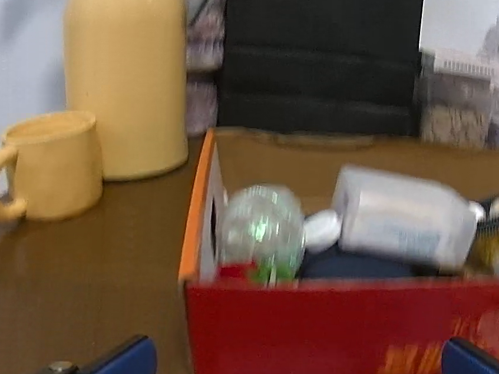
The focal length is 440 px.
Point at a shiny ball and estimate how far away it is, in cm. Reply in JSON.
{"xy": [261, 224], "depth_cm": 26.0}
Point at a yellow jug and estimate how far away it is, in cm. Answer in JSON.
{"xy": [125, 46], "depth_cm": 37.7}
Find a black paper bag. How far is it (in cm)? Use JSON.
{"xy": [326, 17], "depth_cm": 51.6}
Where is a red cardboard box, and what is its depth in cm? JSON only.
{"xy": [417, 330], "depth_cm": 18.9}
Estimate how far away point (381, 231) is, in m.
0.262
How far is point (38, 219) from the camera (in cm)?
34.7
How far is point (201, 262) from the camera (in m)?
0.195
